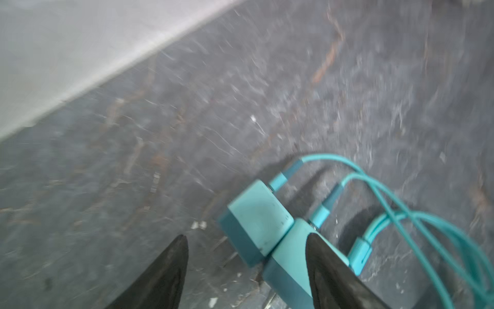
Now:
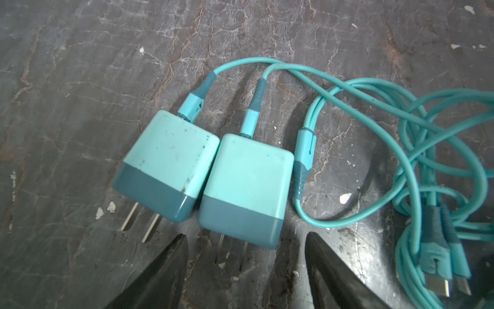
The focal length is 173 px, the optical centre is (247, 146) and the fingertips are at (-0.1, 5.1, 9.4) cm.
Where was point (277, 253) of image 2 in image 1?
out of view
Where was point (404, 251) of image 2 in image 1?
out of view
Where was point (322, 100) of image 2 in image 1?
[387, 219]
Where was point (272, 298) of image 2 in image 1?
out of view
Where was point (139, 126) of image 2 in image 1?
[236, 174]
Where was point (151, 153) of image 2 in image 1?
[247, 211]
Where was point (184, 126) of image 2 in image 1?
[273, 201]
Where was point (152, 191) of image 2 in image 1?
[240, 237]
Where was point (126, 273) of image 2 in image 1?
[198, 277]
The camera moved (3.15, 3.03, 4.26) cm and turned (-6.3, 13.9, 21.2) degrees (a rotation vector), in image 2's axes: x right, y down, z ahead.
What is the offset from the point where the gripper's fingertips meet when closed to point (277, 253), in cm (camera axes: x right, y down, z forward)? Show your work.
In image 1: out of view, so can't triangulate
Depth by eye: about 10.2 cm
Right of the camera: about 1.8 cm
Down from the camera: about 5.9 cm
From the fingertips = (right, down, depth) - fingertips = (1.8, 5.9, 10.2) - (-0.1, 5.1, 9.4) = (1.9, 0.8, 0.8) cm
Between the fingers? maybe
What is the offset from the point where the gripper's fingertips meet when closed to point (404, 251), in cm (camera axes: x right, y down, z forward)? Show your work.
In image 1: out of view, so can't triangulate
Depth by eye: about 9.9 cm
Right of the camera: about 9.0 cm
Down from the camera: about 5.6 cm
From the fingertips = (right, down, depth) - fingertips = (9.0, 5.6, 9.9) - (-0.1, 5.1, 9.4) = (9.1, 0.5, 0.5) cm
Between the fingers? no
